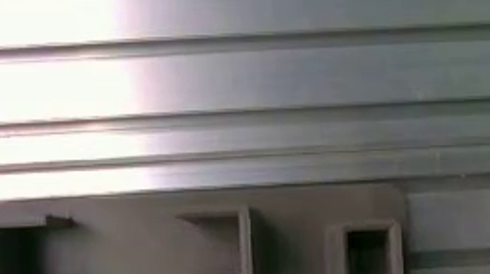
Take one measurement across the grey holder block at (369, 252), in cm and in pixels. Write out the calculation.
Real size ≈ 3.6 cm
Edges: (327, 255), (403, 251)
Size in the image = √((403 − 327)² + (255 − 251)²) = 76 px
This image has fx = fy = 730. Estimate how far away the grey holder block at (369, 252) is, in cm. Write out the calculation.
Distance from the camera = focal length × real size / size in the image = 730 × 3.6 / 76 = 34.6 cm
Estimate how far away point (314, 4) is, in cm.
38.9
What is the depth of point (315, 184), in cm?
38.6
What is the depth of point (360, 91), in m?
0.387
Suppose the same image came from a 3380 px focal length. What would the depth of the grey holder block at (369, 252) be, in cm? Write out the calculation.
Distance from the camera = focal length × real size / size in the image = 3380 × 3.6 / 76 = 160.1 cm
